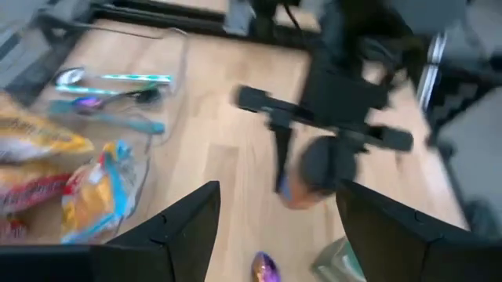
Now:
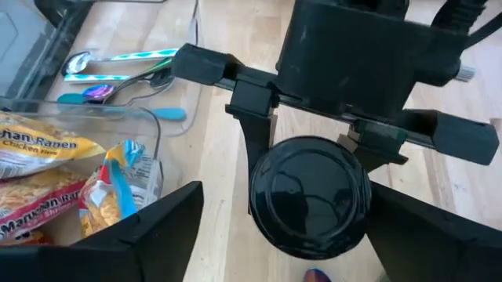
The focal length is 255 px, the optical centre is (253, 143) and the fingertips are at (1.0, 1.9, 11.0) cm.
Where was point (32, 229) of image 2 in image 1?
[18, 210]
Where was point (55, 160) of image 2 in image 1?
[50, 151]
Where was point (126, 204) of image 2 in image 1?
[117, 187]
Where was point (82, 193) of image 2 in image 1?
[74, 179]
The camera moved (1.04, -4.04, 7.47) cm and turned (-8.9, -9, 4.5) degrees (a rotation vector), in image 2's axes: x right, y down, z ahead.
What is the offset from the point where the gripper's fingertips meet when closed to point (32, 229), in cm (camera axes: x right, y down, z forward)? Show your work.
In image 1: (18, 210)
Lens distortion: small
Without the rotation = (18, 210) rotated by (8.9, 9, -4.5) degrees = (92, 178)
Shift in x = 92 - 32 = 60 px
Pixels from centre = 92 - 253 = -161 px
Depth = (focal length · move right - pixels from centre · move ahead) / shift = (255 · 1.04 - (-161) · 7.47) / 60 = (265.2 - (-1202.67)) / 60 = 1467.87 / 60 = 24.5 cm
Right of the camera ≈ -21.5 cm
Down from the camera ≈ 8.4 cm
From the fingertips = (right, down, depth) - fingertips = (-21.5, 8.4, 24.5) - (1.0, 1.9, 11.0) = (-22.5, 6.5, 13.5) cm
Between the fingers? no
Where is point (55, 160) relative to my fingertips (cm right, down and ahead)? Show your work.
In image 1: (50, 151)
Lens distortion: small
Without the rotation = (50, 151) rotated by (8.9, 9, -4.5) degrees = (108, 125)
Shift in x = 108 - 55 = 53 px
Pixels from centre = 108 - 253 = -145 px
Depth = (focal length · move right - pixels from centre · move ahead) / shift = (255 · 1.04 - (-145) · 7.47) / 53 = (265.2 - (-1083.15)) / 53 = 1348.35 / 53 = 25.4 cm
Right of the camera ≈ -20.0 cm
Down from the camera ≈ 1.7 cm
From the fingertips = (right, down, depth) - fingertips = (-20.0, 1.7, 25.4) - (1.0, 1.9, 11.0) = (-21.0, -0.2, 14.4) cm
Between the fingers? no
